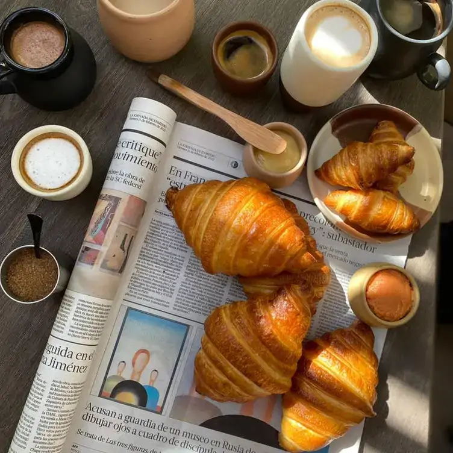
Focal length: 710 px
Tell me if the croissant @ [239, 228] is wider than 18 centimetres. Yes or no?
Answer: no
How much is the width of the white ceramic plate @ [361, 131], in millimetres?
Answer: 140
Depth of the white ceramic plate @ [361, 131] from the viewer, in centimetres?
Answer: 74.5
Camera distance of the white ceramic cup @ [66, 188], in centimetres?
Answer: 66.5
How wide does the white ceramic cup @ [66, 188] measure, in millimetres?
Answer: 78
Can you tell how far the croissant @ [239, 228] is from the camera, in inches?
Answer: 26.0
